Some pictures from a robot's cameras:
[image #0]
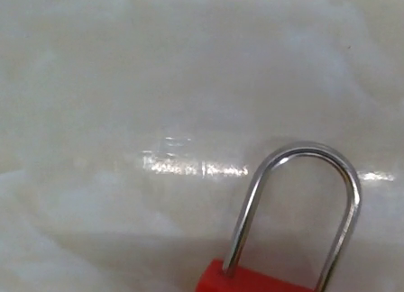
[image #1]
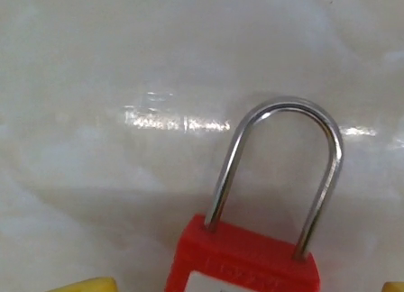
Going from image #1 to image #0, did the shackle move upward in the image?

no

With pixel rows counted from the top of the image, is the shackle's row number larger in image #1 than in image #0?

no

